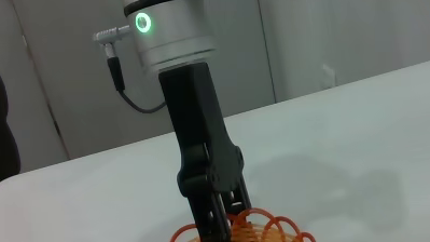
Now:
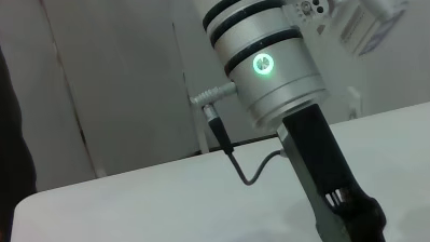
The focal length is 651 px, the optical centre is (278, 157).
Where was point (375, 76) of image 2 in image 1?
[347, 51]
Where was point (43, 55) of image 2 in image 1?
[12, 47]
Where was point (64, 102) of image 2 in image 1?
[35, 93]
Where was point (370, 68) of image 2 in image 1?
[342, 44]
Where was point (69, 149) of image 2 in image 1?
[44, 141]
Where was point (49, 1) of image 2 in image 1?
out of view
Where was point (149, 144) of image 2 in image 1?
[125, 132]
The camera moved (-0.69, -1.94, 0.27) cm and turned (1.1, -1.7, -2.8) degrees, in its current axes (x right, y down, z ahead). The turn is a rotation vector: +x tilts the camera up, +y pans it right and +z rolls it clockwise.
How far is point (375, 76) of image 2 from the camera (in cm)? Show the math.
Match in image 1: (347, 51)
Lens distortion: small
Without the rotation = (347, 51) rotated by (-1.1, 1.7, 2.8) degrees = (371, 67)
Disparity in y = 67 - 76 = -9 px, too small to triangulate
Depth by eye ≈ 161.9 cm
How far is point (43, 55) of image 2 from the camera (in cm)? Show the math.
Match in image 1: (12, 47)
Lens distortion: small
Without the rotation = (12, 47) rotated by (-1.1, 1.7, 2.8) degrees = (40, 49)
Disparity in y = 49 - 55 = -6 px, too small to triangulate
Depth by eye ≈ 201.9 cm
